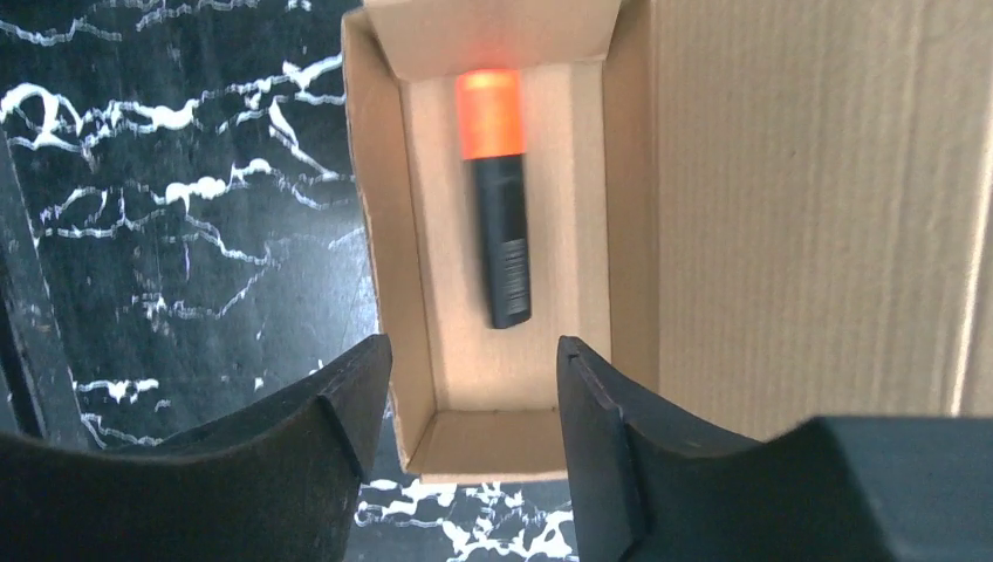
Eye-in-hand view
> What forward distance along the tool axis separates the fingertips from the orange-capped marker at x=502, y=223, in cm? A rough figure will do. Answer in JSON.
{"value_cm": 8}
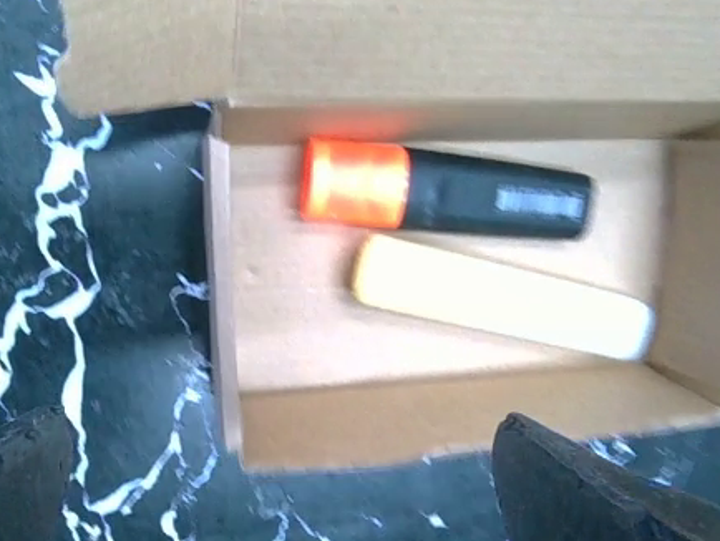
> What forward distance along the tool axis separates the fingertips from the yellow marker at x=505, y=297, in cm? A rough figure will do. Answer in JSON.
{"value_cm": 9}
